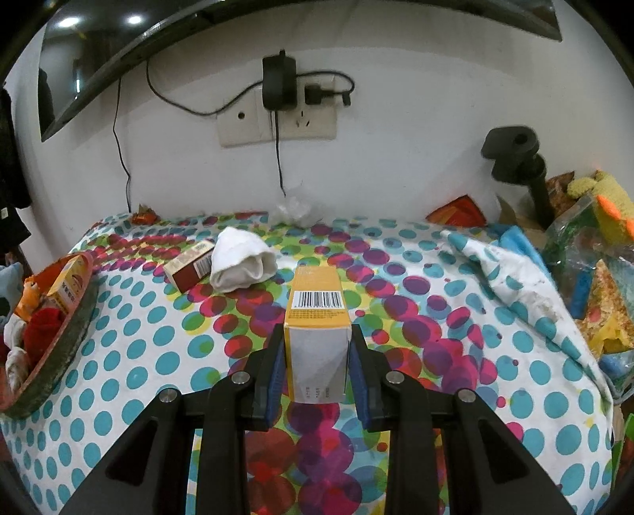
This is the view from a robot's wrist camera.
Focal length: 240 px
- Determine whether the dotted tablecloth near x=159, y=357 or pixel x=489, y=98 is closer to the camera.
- It's the dotted tablecloth near x=159, y=357.
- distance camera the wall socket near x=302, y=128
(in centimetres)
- Estimated at 27.9 cm.
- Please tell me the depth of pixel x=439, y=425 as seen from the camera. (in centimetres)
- That's 6.4 cm.
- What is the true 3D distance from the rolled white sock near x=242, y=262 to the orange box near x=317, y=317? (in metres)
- Estimated: 0.134 m.
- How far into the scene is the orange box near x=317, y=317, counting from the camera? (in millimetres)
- Maybe 105 mm.
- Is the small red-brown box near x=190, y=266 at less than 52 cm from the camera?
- yes
